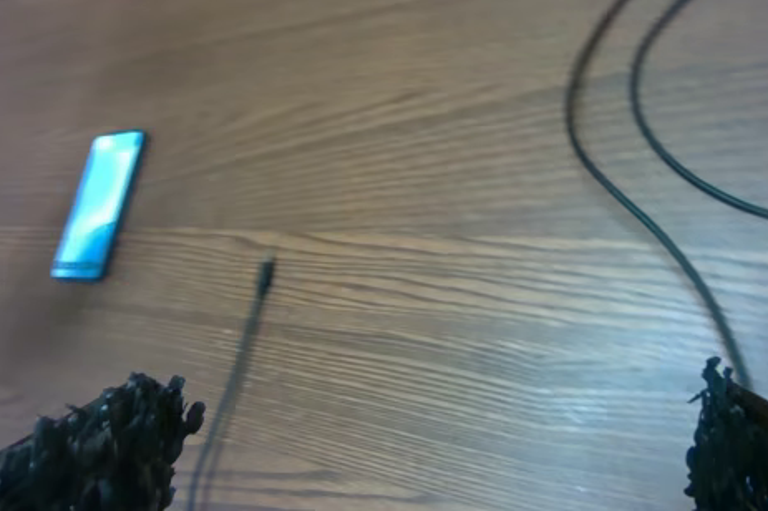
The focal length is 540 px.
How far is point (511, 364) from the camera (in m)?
0.329
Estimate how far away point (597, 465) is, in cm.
29.2
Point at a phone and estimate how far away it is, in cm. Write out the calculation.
Position in the image: (80, 261)
Edge pixels: (75, 280), (120, 133)
Span in the image = √((120 - 75)² + (280 - 133)²) = 154 px
Actual span ≈ 15.5 cm
Depth = focal length · actual span / span in the image = 540 · 15.5 / 154 = 54.4 cm
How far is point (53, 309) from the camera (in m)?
0.528
